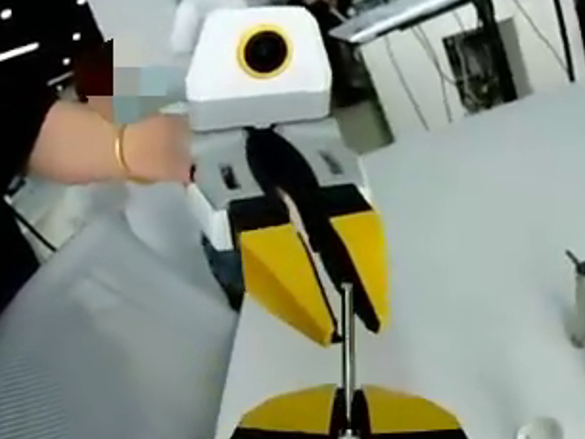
**Question:** Which is at a greater distance from the camera, the spot at (346, 278) or the spot at (422, 407)?
**Answer:** The spot at (346, 278)

**Question:** Depth-wise, the spot at (465, 202) or the spot at (233, 171): which comes first?
**Answer:** The spot at (233, 171)

**Question:** Find the depth of the spot at (367, 207). No need to be exact.
**Answer:** About 162 mm

**Question:** If I'm looking through this camera, how far away is the spot at (225, 77)? No need to be exact.
**Answer:** About 190 mm

**Question:** How far do you reckon the spot at (465, 202) is from the spot at (225, 77)? No need to be exact.
**Answer:** About 287 mm

**Question:** Can you tell how far the spot at (284, 359) is from the camera? No need to be exact.
**Answer:** About 314 mm

